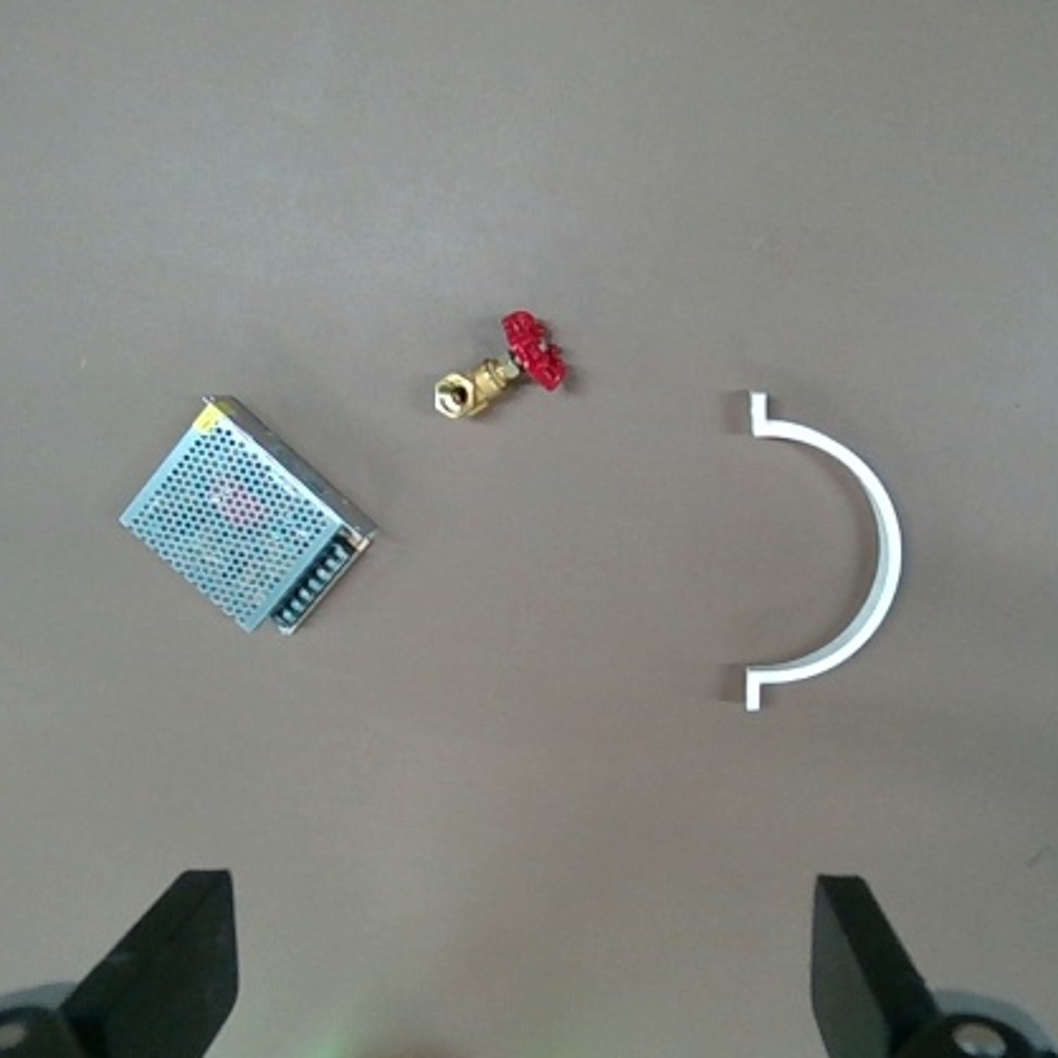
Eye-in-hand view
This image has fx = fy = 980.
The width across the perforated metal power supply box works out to 12.7 centimetres.
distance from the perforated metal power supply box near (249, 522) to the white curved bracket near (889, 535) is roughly 39.5 centimetres
